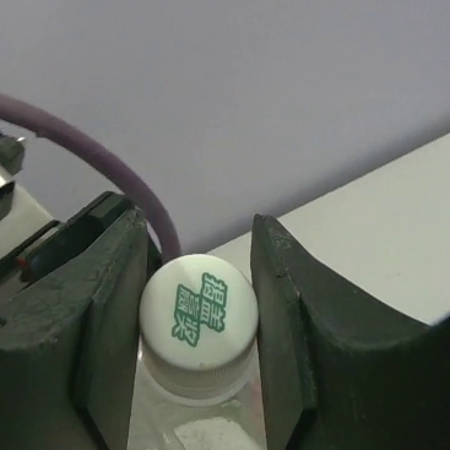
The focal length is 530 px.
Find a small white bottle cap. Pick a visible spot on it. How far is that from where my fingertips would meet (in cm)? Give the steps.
Where the fingertips would meet: pixel (198, 223), depth ≈ 14.9 cm
Small white bottle cap: pixel (196, 298), depth ≈ 12.9 cm
Ahead = object depth − fingertip depth = 12.9 − 14.9 = -2.0 cm
Right of the fingertips ≈ 0.0 cm
Down from the fingertips ≈ 1.6 cm
Distance = √(ahead² + right² + down²) = √((-2.0)² + 0.0² + 1.6²) = 2.6 cm
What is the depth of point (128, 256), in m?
0.11
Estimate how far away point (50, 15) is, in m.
0.58
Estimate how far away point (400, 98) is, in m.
0.82
